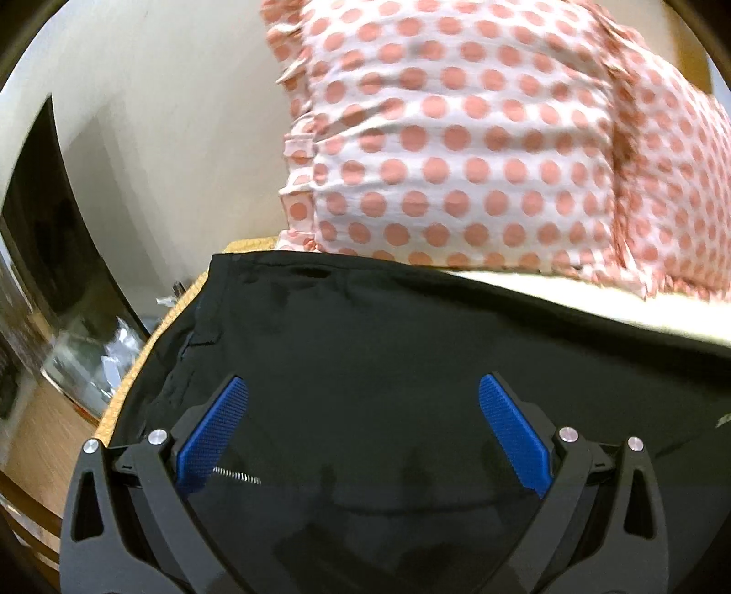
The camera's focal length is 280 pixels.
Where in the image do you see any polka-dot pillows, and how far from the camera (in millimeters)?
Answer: (480, 151), 246mm
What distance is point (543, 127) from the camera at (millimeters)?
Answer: Around 216mm.
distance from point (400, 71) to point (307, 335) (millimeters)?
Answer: Around 293mm.
